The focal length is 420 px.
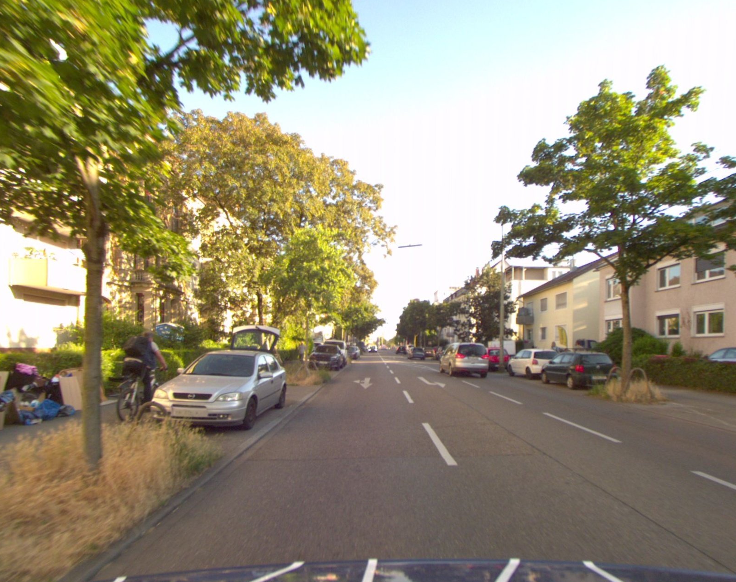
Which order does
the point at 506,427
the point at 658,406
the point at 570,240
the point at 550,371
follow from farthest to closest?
the point at 550,371 → the point at 570,240 → the point at 658,406 → the point at 506,427

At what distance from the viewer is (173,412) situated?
6734 mm

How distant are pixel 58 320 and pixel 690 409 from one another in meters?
24.5

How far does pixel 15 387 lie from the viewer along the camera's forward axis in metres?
7.79

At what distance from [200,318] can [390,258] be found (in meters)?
17.2

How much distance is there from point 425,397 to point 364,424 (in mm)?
4407

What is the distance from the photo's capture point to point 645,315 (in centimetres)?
2835

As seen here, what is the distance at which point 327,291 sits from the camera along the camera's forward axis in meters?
16.9

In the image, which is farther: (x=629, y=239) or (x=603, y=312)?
(x=603, y=312)

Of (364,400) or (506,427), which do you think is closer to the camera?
(506,427)

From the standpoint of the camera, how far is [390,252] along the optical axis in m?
29.1

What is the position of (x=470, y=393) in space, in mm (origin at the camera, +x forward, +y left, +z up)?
(13351, -3372, -3368)

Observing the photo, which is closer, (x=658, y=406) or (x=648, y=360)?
(x=658, y=406)

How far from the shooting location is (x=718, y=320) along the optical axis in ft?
81.0

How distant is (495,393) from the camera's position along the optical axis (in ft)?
44.7

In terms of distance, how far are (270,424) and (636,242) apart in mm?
9724

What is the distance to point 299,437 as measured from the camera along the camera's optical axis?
750 cm

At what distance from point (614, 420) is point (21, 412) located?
1187 cm

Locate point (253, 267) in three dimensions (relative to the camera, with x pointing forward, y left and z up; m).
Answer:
(21.83, 5.83, 1.08)

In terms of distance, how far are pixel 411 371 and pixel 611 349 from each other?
44.5 feet

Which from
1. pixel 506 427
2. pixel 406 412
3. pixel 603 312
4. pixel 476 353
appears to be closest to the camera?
pixel 506 427

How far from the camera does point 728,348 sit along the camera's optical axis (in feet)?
70.5

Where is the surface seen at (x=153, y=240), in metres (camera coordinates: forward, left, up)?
(6.10, 3.01, 0.68)
